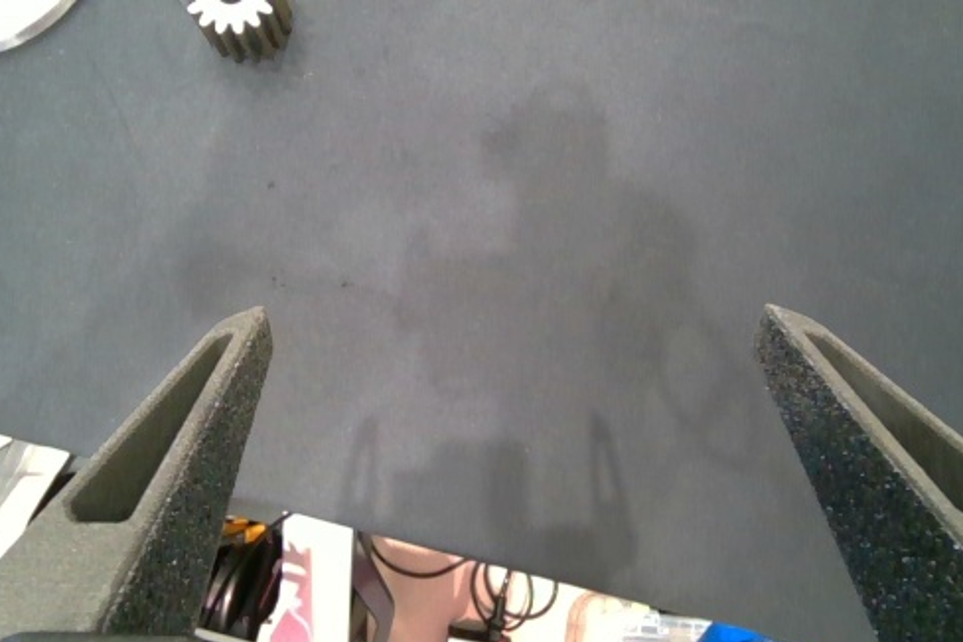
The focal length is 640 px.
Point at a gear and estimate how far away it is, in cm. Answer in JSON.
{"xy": [241, 36], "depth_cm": 28.5}
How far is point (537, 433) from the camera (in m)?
0.285
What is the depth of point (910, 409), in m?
0.095
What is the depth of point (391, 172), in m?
0.298
